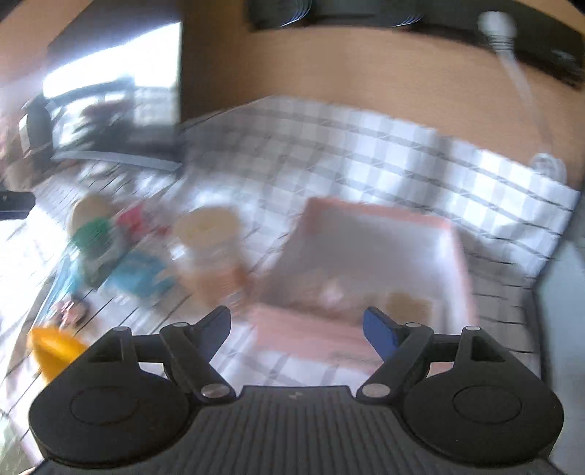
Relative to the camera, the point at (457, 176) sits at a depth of 30.6 centimeters.
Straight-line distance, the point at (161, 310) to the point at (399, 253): 31.6 centimeters.
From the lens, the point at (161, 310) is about 28.9 centimeters away.
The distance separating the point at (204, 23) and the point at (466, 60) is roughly 41.2 centimeters.
